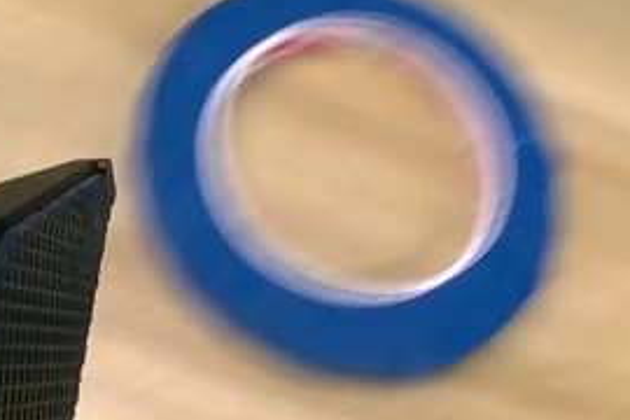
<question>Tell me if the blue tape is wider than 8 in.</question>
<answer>no</answer>
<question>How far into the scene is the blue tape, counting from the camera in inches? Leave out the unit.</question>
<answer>9.0</answer>
